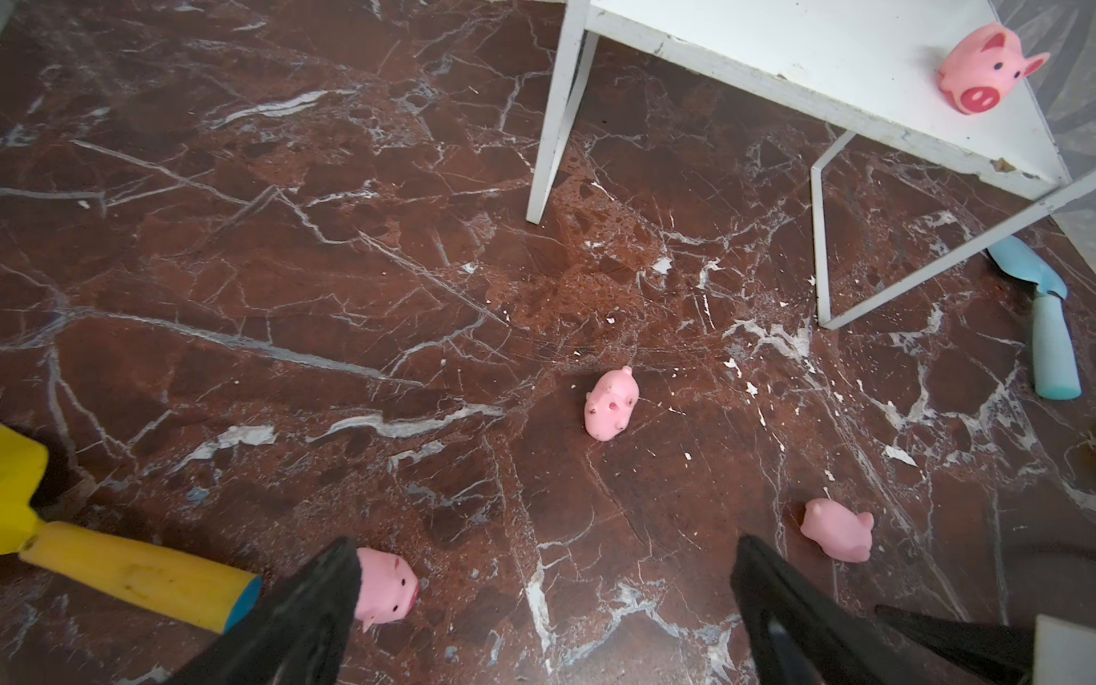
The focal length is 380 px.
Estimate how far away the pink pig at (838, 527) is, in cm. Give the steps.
Physical size ≈ 3.3 cm
Edges: (829, 555), (845, 508)
Size in the image = √((845 − 829)² + (555 − 508)²) = 50 px
Depth = focal length × physical size / size in the image = 380 × 3.3 / 50 = 25.1 cm
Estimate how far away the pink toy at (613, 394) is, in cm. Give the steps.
Physical size ≈ 5.1 cm
Edges: (595, 438), (625, 366)
Size in the image = √((625 − 595)² + (438 − 366)²) = 78 px
Depth = focal length × physical size / size in the image = 380 × 5.1 / 78 = 24.8 cm
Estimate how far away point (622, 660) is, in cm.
23.1
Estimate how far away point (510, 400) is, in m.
0.280
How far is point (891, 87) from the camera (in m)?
0.218
